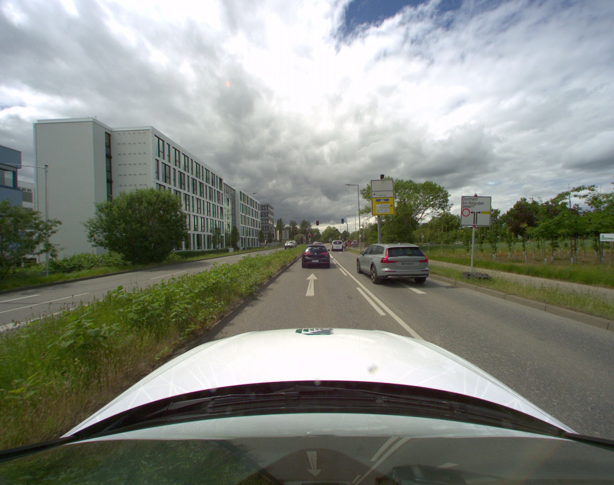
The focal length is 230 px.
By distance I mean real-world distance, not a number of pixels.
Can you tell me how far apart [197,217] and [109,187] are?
13.9 m

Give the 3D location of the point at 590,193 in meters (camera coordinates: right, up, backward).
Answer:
(19.32, 3.22, -15.90)

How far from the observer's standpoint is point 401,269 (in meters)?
7.35

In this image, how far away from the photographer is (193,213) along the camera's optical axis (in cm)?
4352

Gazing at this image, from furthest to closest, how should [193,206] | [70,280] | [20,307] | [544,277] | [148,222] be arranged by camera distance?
[193,206]
[148,222]
[544,277]
[70,280]
[20,307]

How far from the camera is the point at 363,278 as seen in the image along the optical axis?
948 cm

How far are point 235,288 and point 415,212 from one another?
39305 mm

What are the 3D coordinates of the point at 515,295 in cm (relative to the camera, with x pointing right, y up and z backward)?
(495, -131, -558)

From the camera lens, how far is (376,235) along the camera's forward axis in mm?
42300

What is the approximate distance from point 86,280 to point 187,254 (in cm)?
2963

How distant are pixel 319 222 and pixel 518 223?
40.1m

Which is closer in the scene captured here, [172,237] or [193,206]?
[172,237]

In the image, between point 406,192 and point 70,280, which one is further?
point 406,192

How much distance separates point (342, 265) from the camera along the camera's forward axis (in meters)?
14.9

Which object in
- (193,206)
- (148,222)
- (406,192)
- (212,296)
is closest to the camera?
(212,296)

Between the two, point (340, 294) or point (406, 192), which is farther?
point (406, 192)

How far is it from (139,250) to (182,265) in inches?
116

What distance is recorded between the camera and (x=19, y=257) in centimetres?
970

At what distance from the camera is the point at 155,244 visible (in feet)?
55.9

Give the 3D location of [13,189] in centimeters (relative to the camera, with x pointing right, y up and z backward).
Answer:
(-2378, 411, -1835)

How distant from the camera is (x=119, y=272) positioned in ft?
43.3

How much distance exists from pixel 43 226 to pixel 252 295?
38.2ft

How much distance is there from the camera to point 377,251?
28.3ft
